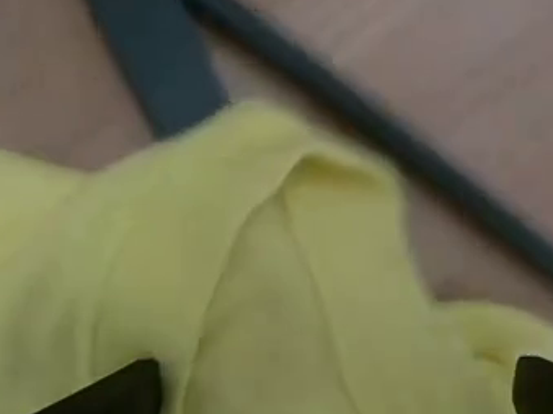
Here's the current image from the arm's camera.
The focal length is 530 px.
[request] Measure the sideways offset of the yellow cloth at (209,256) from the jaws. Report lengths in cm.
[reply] 2.7 centimetres left
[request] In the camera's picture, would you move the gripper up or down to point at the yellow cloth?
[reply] up
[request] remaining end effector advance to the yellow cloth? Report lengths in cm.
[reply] 1.8 centimetres
